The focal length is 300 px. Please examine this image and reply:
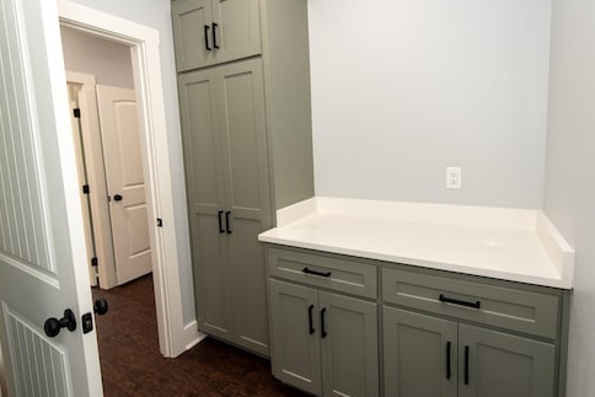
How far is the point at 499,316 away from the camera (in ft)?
3.85

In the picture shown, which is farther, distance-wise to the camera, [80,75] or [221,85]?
[80,75]

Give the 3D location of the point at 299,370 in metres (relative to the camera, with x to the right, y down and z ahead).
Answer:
(0.01, 0.93, 1.73)

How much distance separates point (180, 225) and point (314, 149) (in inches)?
43.7

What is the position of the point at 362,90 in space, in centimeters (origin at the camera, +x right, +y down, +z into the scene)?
(42, -72, 191)

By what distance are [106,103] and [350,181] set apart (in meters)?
2.70

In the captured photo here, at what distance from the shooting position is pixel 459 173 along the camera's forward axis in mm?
1703

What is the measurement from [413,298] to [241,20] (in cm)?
175

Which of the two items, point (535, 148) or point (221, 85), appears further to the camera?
point (221, 85)

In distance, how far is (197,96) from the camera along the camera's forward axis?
199cm

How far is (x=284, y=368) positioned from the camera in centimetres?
178

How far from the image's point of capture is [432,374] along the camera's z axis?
4.44ft

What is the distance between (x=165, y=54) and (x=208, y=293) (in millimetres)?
1699

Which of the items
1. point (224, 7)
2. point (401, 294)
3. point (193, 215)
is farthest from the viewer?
point (193, 215)

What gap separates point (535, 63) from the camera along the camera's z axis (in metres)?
1.43

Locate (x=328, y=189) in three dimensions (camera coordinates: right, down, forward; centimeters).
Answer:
(23, -7, 215)

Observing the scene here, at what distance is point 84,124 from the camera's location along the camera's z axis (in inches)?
118

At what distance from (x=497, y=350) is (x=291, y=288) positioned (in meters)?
0.94

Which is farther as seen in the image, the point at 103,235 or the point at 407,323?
the point at 103,235

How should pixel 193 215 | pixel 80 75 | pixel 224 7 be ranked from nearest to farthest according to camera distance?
pixel 224 7
pixel 193 215
pixel 80 75

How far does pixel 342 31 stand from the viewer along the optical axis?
190 centimetres

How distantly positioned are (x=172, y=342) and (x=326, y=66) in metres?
2.17

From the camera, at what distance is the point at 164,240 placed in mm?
2092
